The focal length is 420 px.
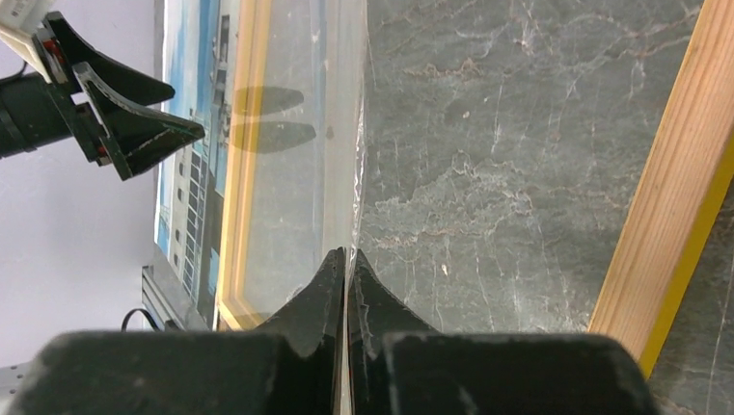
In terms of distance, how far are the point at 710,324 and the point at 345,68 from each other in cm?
22.1

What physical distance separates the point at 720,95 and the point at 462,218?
0.335 ft

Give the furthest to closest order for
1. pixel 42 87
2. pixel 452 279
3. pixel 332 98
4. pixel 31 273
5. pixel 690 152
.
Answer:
1. pixel 31 273
2. pixel 42 87
3. pixel 332 98
4. pixel 452 279
5. pixel 690 152

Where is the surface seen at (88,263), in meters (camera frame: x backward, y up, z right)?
(-0.731, -0.102, -0.506)

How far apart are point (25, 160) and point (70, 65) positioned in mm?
423

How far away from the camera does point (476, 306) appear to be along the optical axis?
19.4 cm

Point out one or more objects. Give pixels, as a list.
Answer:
- clear sheet (310, 170)

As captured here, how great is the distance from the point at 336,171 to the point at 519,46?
0.462 feet

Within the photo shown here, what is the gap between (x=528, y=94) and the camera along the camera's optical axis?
6.74 inches

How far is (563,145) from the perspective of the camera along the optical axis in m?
0.16

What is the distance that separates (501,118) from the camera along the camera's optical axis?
0.18m

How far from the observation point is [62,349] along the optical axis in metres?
0.03

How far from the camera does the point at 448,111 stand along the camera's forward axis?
0.663 ft

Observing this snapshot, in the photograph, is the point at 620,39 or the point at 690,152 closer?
the point at 690,152

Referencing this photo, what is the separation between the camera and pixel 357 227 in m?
0.26

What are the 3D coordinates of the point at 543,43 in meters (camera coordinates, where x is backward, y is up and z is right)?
(-0.165, 0.064, 0.069)

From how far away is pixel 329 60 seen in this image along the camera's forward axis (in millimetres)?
280

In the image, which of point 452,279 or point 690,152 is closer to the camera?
point 690,152
